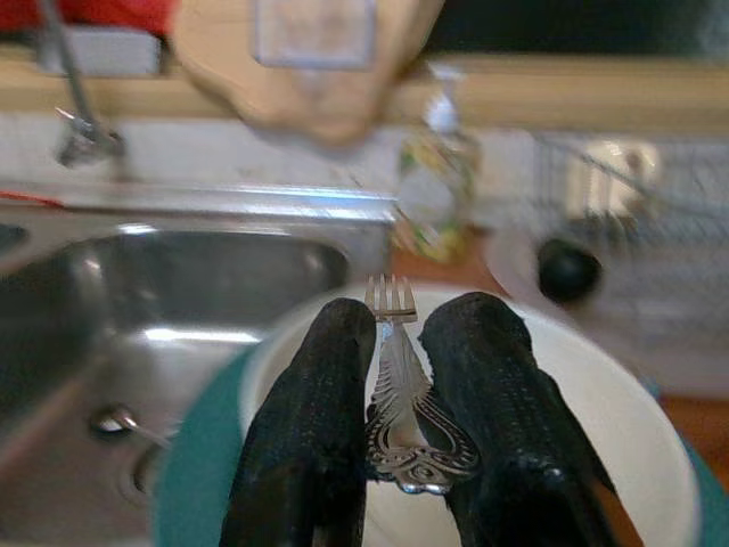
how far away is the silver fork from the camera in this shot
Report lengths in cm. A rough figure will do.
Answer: 9 centimeters.
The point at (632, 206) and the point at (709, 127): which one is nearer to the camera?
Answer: The point at (632, 206).
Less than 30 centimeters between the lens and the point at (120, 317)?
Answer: No.
